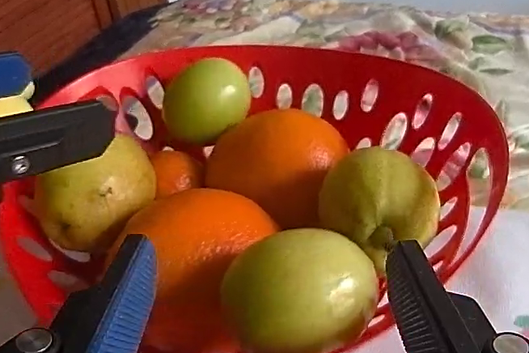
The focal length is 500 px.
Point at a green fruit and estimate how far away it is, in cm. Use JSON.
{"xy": [299, 294], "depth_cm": 15.1}
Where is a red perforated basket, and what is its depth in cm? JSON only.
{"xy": [421, 111], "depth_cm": 27.1}
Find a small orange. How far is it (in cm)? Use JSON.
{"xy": [196, 231], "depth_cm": 19.0}
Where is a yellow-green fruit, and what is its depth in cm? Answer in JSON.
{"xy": [83, 202], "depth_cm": 21.0}
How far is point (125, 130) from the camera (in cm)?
30.5
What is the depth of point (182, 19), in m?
1.233
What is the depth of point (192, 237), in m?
0.189
